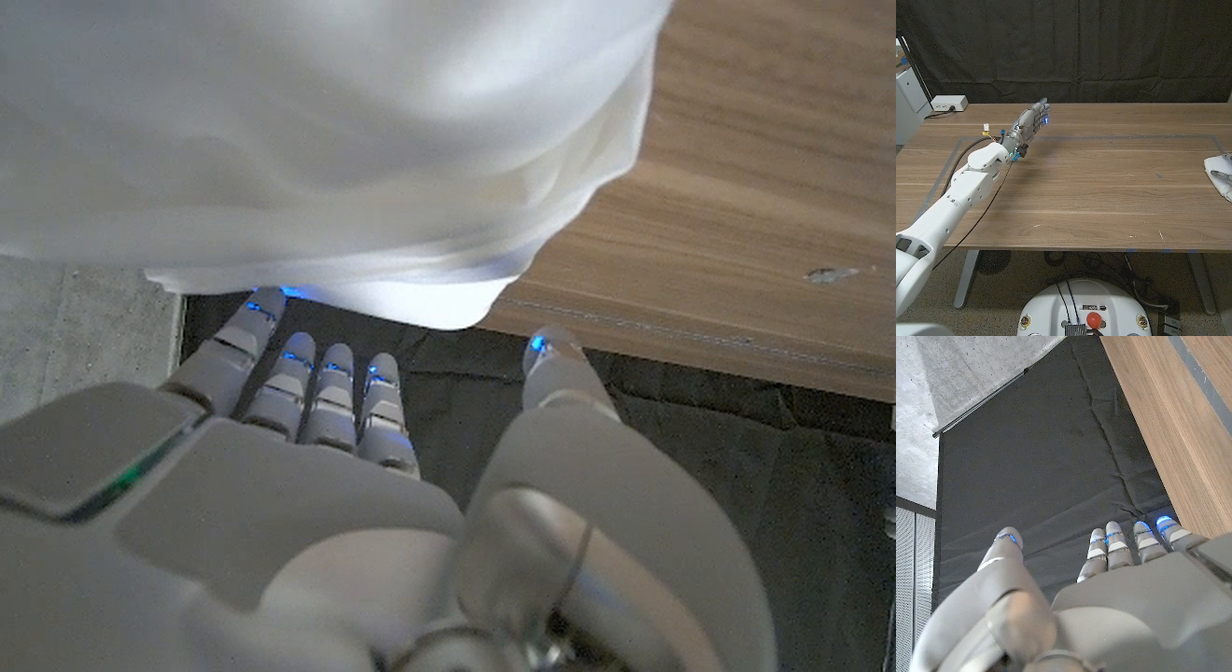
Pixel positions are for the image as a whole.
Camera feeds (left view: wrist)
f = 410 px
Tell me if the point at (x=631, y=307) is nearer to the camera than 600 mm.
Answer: Yes.
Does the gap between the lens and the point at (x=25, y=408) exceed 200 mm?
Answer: Yes.
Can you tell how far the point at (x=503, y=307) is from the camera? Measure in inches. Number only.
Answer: 17.4
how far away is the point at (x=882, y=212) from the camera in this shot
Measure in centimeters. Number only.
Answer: 15.5
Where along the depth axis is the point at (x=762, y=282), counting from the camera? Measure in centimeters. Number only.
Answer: 24.7
